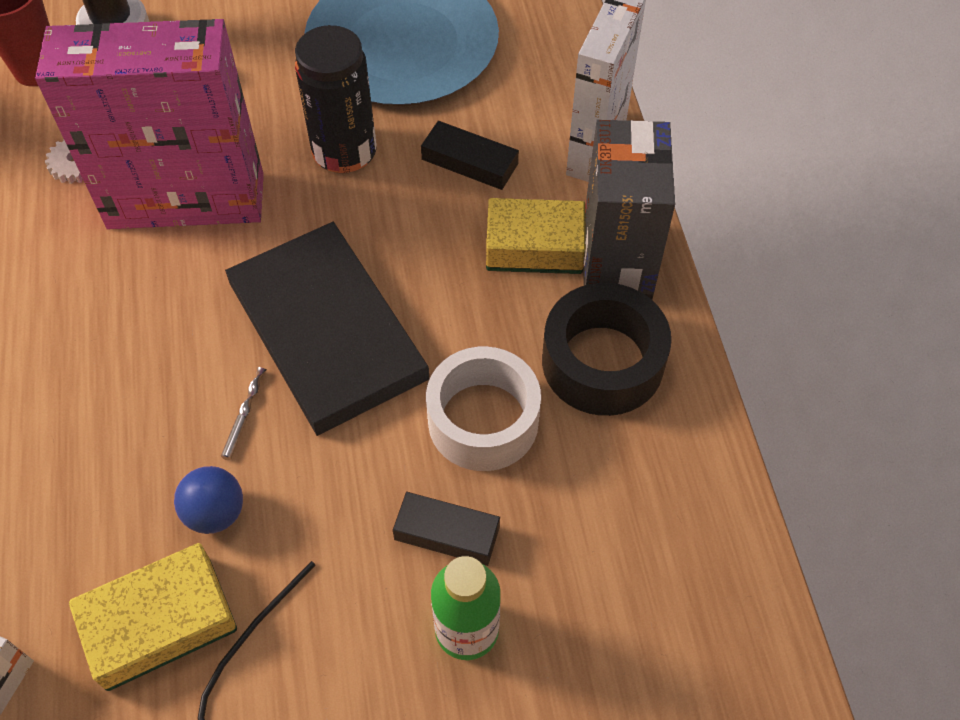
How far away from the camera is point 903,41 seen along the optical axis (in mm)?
2314

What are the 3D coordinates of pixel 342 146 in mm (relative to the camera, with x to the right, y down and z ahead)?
(-138, -215, 1109)

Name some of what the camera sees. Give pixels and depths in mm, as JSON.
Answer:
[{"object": "plate", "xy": [416, 43], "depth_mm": 1242}]

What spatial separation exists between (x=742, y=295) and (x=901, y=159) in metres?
0.473

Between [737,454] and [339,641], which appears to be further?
[737,454]

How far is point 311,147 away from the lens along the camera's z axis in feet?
3.735

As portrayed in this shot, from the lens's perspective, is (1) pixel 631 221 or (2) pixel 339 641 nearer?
(2) pixel 339 641

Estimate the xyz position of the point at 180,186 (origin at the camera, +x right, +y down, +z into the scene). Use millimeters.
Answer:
(-289, -167, 1063)

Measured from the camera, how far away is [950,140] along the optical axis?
217.4 cm

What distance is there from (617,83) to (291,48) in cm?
40.5

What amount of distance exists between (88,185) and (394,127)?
12.67 inches

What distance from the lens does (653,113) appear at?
2211 mm

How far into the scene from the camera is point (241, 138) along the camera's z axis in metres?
1.029

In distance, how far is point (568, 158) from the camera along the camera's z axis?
1.126 m

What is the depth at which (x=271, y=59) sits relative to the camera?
4.053 ft

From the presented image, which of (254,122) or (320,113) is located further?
(254,122)

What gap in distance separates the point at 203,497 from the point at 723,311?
4.164 ft

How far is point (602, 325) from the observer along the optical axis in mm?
1049
